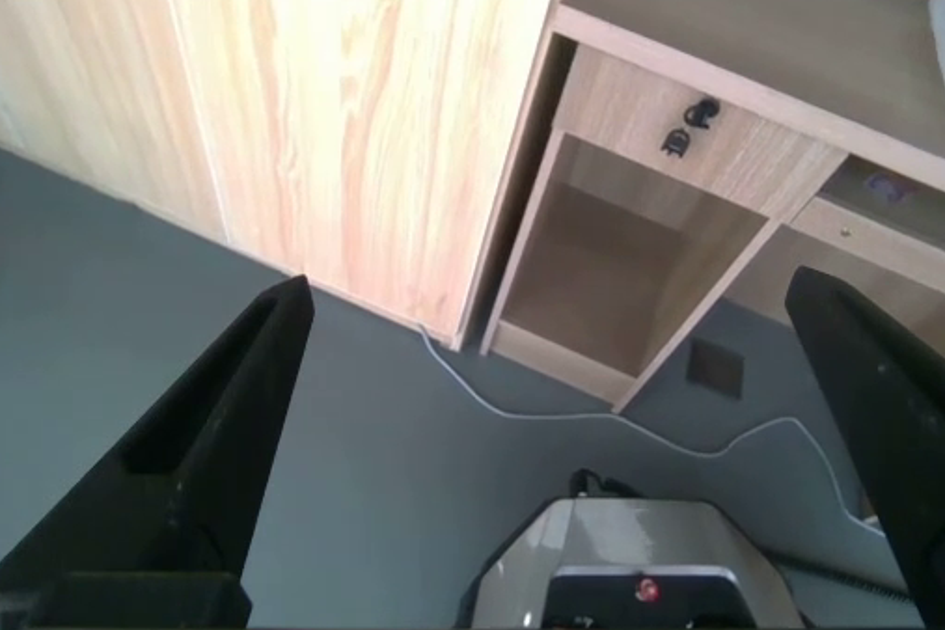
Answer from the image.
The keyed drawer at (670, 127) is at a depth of 65.6 centimeters.
